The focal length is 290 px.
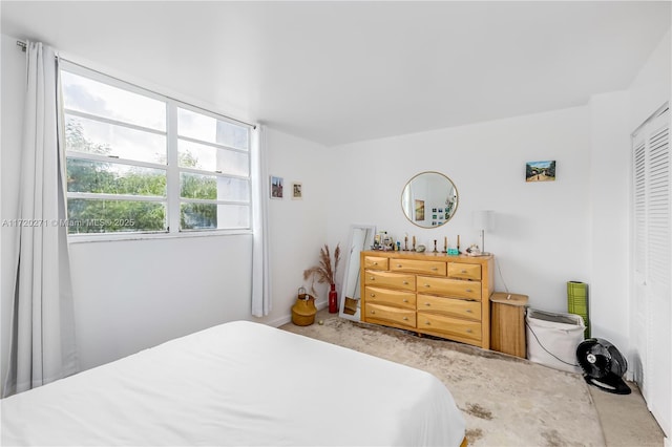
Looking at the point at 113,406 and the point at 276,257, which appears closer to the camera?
the point at 113,406

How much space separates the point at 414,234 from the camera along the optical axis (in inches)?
162

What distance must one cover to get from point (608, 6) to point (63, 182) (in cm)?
362

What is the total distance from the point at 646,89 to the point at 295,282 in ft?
13.2

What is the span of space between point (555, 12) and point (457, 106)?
1.43 metres

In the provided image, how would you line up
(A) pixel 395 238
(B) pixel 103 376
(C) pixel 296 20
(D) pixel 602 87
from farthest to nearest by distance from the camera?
1. (A) pixel 395 238
2. (D) pixel 602 87
3. (C) pixel 296 20
4. (B) pixel 103 376

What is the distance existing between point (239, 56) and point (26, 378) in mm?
2611

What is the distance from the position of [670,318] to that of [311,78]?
3.01 meters

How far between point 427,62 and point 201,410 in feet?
8.42

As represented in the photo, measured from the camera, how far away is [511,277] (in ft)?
11.4

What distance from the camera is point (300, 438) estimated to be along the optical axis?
102 cm

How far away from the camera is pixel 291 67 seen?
232 cm

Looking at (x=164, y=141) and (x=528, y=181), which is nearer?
(x=164, y=141)

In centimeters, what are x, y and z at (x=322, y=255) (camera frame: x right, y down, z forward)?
(-21, 51, 465)

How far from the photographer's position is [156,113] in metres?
2.81

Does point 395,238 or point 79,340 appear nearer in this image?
point 79,340

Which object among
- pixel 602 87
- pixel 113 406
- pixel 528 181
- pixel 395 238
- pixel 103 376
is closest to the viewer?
pixel 113 406

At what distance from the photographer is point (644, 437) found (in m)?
1.87

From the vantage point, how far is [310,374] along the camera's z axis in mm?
1439

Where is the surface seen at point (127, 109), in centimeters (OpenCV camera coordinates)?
(-185, -101, 261)

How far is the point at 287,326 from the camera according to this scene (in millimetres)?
3877

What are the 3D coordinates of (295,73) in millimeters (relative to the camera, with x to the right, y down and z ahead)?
(-333, -1234, 2424)

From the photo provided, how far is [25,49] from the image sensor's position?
1987mm
